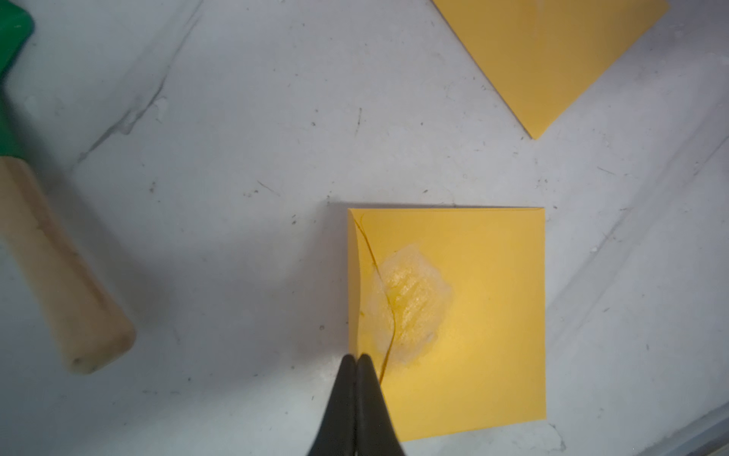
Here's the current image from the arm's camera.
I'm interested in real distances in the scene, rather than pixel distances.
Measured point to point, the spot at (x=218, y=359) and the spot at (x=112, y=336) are 4 cm apart.
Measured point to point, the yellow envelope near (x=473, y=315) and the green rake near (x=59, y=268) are 18 cm apart.
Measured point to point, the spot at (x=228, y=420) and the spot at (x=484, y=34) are 23 cm apart.
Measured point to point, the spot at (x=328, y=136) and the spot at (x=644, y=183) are 18 cm apart.
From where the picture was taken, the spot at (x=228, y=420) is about 13 cm away.
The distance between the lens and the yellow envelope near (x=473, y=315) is 13 cm.
